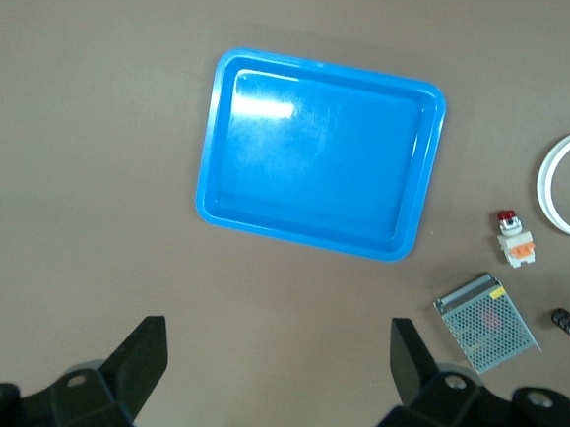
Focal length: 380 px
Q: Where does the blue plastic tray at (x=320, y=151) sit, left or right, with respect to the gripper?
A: Easy: right.
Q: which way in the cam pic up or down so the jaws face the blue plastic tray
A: It has to go up to point at the blue plastic tray.
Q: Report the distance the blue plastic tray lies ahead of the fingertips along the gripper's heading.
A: Close to 429 millimeters.
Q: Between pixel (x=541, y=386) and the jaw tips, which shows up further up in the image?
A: In the image, the jaw tips appear further up.
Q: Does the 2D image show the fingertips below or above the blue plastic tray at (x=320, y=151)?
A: In the 2D image, the fingertips are below the blue plastic tray at (x=320, y=151).
